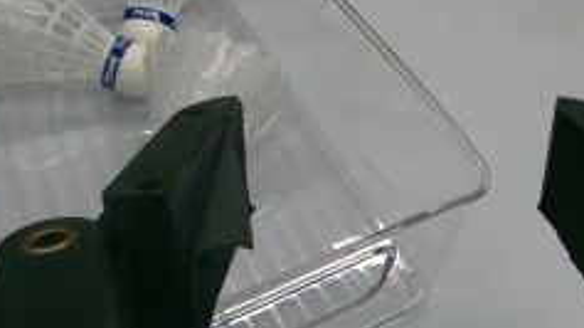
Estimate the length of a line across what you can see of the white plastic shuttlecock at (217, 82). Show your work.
Physical size ≈ 5.7 cm
Edge pixels: (150, 72), (289, 94)
Size in the image = √((289 - 150)² + (94 - 72)²) = 141 px
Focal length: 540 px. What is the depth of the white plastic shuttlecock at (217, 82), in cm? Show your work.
Distance = focal length · physical size / size in the image = 540 · 5.7 / 141 = 21.8 cm
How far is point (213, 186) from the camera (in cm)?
8.9
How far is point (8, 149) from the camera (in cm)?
23.1
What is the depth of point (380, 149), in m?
0.27
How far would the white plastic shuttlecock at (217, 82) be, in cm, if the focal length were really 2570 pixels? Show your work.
Distance = focal length · physical size / size in the image = 2570 · 5.7 / 141 = 103.9 cm
